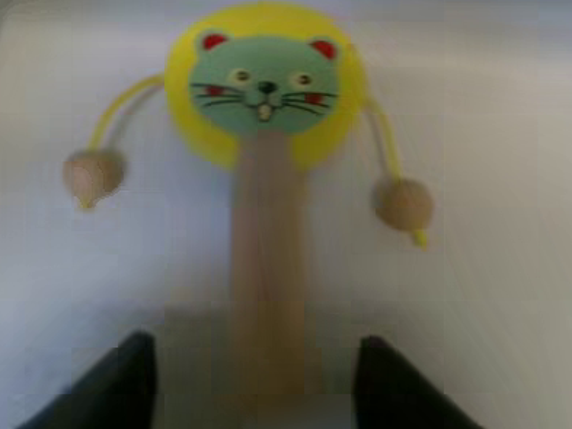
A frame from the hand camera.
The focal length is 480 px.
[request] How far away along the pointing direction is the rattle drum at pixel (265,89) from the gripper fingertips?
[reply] 4.4 cm.
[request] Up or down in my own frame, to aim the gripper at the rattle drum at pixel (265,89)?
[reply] Up.
